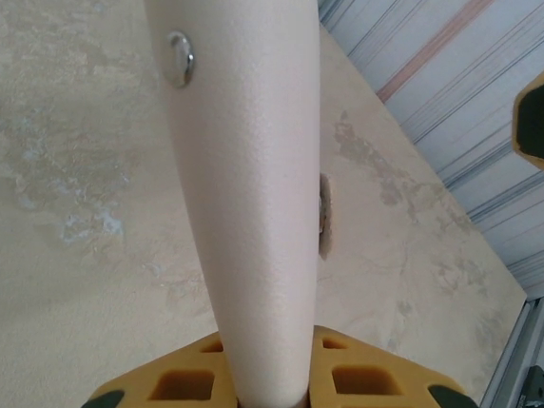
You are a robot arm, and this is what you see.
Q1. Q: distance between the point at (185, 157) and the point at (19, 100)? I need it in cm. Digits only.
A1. 29.4

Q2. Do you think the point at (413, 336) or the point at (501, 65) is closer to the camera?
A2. point at (413, 336)

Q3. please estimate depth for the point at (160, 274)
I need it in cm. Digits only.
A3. 26.2

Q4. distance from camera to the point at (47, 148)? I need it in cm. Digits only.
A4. 26.5

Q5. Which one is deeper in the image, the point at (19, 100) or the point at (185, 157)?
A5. point at (19, 100)

